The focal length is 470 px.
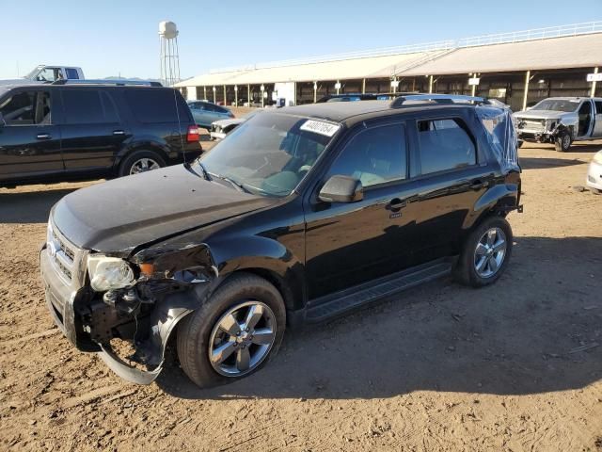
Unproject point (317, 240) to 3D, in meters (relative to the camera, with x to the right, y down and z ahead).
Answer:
(0.12, 0.11, 3.50)

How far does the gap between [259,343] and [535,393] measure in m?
1.98

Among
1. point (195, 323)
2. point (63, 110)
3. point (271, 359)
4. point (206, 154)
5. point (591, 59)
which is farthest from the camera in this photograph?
point (591, 59)

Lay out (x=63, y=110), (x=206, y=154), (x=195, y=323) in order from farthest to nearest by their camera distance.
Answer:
1. (x=63, y=110)
2. (x=206, y=154)
3. (x=195, y=323)

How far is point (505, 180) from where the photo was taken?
16.3 ft

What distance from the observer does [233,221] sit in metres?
3.12

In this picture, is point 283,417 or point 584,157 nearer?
point 283,417

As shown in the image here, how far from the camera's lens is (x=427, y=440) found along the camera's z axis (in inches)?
111

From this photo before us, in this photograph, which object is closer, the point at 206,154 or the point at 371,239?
the point at 371,239

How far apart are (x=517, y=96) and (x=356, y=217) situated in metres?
38.1

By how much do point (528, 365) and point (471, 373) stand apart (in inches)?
19.6

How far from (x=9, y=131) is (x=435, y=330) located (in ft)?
23.0

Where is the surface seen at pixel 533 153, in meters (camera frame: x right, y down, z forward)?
(8.16, -2.52, 16.38)

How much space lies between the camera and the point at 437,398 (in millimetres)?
3197

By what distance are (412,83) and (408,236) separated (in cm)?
3994

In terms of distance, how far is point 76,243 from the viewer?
2.98m

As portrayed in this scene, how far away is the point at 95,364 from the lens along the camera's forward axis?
3406 mm

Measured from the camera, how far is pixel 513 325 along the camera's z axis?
4.22 meters

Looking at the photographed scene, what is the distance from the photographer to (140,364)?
3168 mm

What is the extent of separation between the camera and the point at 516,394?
3.27 m

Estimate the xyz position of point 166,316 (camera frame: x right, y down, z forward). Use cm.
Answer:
(-83, 56, 287)

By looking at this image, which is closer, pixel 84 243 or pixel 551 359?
pixel 84 243

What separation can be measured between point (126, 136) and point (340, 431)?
683 centimetres
